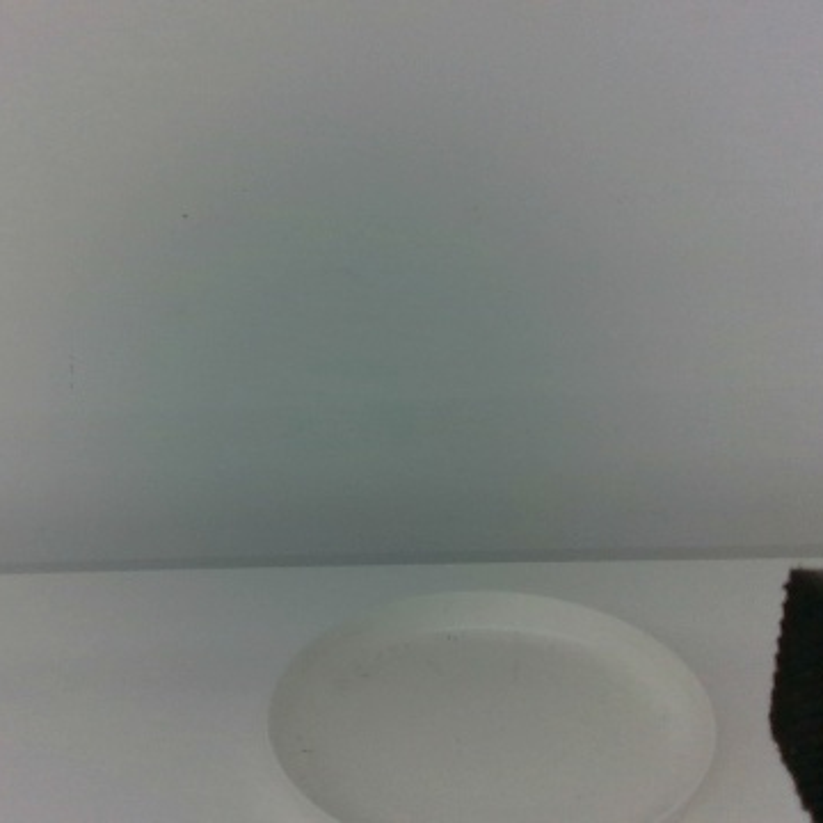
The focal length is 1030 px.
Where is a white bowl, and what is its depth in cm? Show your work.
Pixel: (492, 709)
Endpoints: (270, 706), (709, 706)
Apparent size = 709 - 270 = 439 px
Real size ~ 19.7 cm
Depth = focal length * real size / apparent size = 1030 * 19.7 / 439 = 46.2 cm
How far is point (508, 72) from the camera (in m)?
0.570
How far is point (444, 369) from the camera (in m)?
0.630
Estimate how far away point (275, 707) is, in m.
0.474
